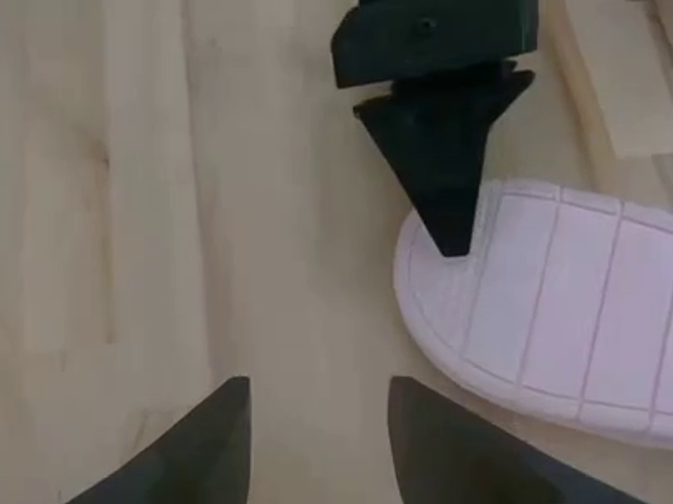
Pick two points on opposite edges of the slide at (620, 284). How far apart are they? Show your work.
True size ≈ 9.7 cm
Edge pixels: (587, 430), (639, 206)
Apparent size = sqrt((639 - 587)^2 + (430 - 206)^2) = 230 px
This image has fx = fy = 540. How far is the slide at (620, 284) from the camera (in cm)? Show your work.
Distance from the camera = focal length * true size / apparent size = 540 * 9.7 / 230 = 22.8 cm
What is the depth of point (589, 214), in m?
0.229
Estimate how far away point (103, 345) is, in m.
0.271
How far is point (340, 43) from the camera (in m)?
0.163
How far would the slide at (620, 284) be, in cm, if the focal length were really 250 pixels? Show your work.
Distance from the camera = focal length * true size / apparent size = 250 * 9.7 / 230 = 10.5 cm
